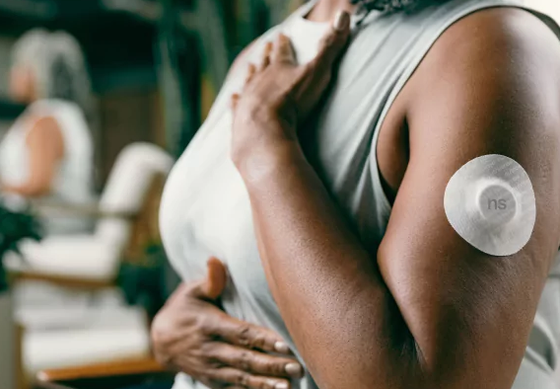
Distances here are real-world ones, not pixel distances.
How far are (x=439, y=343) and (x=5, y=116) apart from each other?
29.0 feet

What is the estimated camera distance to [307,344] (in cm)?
59

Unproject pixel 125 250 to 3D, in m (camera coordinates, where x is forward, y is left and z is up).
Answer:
(3.59, 0.79, -0.29)

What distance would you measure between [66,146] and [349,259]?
3698 mm

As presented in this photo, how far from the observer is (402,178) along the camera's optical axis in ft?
2.06

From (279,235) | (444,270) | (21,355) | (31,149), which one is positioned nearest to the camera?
(444,270)

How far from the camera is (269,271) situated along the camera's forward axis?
63 cm

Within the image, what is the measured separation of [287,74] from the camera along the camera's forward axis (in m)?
0.75

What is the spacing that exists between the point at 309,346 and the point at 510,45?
0.30 m

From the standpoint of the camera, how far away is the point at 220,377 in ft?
2.55

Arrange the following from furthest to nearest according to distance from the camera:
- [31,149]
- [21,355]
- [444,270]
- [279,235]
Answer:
[31,149]
[21,355]
[279,235]
[444,270]

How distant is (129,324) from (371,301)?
4.11 m

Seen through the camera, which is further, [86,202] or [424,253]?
[86,202]

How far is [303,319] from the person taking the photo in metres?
0.58

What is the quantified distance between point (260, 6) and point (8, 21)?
7.32 meters

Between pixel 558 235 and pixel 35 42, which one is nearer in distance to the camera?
pixel 558 235

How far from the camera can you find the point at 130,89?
10.8 meters

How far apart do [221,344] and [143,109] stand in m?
10.1

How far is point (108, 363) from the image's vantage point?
129 cm

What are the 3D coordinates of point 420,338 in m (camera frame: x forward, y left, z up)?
(0.52, -0.11, -0.11)

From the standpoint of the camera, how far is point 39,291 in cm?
548

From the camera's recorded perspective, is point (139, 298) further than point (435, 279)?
Yes

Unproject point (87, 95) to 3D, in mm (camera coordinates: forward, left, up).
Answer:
(4959, 1355, 697)
